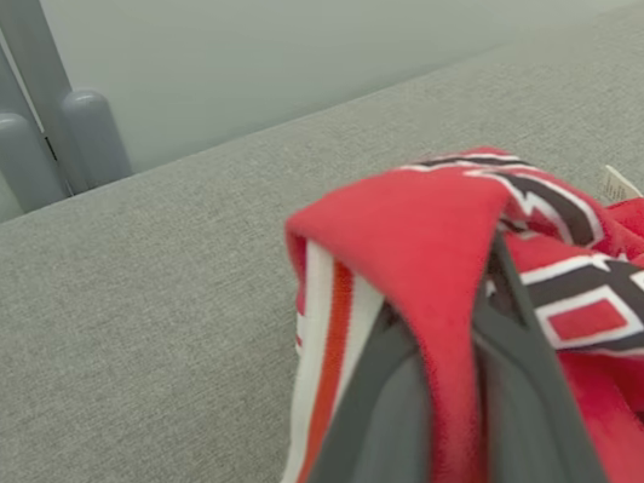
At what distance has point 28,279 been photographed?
314 mm

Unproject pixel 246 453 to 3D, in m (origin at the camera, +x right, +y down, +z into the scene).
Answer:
(-0.028, 0.082, 0.244)

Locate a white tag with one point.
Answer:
(620, 184)

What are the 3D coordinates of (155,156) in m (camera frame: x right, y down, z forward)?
(-0.179, -0.095, 0.691)

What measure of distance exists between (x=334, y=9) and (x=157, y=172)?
0.372m

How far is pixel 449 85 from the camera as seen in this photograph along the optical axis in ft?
1.406

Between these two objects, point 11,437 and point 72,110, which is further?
point 72,110

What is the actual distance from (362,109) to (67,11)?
0.973 feet

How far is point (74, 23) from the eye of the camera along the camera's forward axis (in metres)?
0.553

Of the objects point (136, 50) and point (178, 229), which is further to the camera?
point (136, 50)

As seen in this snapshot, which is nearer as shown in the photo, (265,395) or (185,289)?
(265,395)

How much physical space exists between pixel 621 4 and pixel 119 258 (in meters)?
0.953

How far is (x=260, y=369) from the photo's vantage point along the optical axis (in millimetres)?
267

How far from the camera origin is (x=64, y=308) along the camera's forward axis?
0.974ft

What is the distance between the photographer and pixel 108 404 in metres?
0.261

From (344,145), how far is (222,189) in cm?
7.9

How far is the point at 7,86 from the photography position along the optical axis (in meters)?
0.567

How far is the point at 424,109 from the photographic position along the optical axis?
0.405 metres
